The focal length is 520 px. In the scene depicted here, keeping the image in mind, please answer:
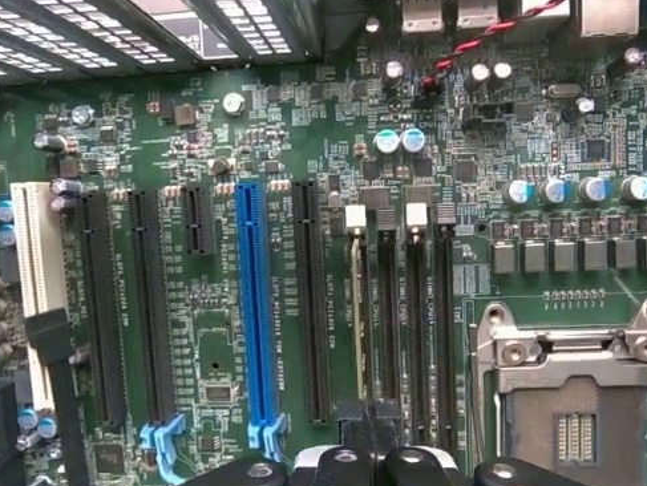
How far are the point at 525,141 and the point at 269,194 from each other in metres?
0.095

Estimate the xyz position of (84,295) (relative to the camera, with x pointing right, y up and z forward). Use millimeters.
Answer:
(-93, -20, 204)

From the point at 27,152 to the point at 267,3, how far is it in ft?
0.412

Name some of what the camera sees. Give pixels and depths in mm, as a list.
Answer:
- open CPU socket (574, 412): 188 mm
- ram (362, 319): 194 mm

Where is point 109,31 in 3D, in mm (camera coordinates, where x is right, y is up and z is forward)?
(-60, 60, 149)

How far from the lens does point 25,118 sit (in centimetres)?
20.2

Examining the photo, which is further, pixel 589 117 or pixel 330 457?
pixel 589 117

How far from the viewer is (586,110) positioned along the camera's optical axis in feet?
0.560

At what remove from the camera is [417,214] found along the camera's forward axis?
17.2cm

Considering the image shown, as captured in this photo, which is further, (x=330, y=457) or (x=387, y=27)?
(x=387, y=27)

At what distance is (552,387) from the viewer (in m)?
0.185

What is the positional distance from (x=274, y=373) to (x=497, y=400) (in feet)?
0.273

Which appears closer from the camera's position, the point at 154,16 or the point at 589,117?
the point at 154,16

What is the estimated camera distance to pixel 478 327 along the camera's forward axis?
0.191 meters

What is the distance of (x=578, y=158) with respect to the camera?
183 mm

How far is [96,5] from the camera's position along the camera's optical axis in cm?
12.9

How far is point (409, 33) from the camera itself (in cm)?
17.1

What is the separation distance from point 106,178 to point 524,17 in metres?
0.154
